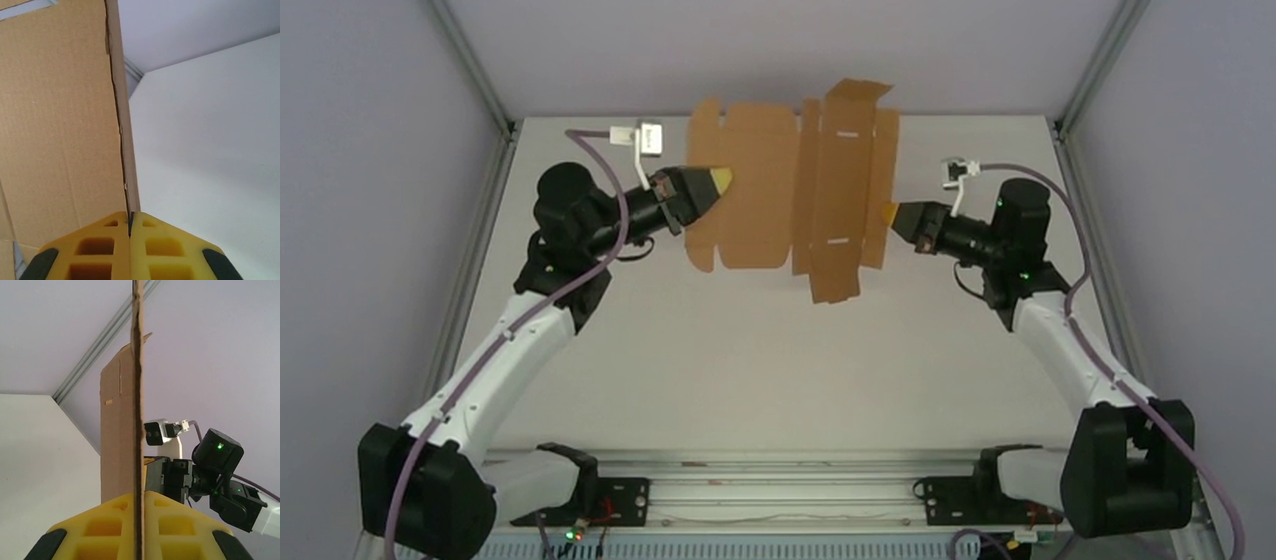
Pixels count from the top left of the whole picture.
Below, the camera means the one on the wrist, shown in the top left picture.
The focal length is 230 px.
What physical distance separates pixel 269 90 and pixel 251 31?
0.618 feet

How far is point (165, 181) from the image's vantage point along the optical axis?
47.5cm

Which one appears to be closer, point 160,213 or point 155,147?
point 160,213

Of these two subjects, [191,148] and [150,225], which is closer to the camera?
[150,225]

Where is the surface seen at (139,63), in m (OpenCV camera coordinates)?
(-0.002, -0.285, 0.848)

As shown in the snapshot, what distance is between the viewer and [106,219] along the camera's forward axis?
83 mm

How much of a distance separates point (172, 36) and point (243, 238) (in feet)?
1.767

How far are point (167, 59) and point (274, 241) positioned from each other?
611 millimetres

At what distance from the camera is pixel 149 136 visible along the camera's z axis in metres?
0.617

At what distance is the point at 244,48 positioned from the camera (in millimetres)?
524

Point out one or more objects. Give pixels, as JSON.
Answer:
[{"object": "paper box", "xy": [41, 128]}]

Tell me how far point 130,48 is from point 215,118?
1.510 feet

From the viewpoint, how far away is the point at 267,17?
0.468m

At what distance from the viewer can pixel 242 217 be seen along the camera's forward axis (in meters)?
0.321

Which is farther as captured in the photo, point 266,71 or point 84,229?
point 266,71

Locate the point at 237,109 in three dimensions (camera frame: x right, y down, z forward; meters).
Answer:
(0.185, -0.058, 0.440)

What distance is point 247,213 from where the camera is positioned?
12.58 inches

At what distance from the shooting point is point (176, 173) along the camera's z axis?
0.465m
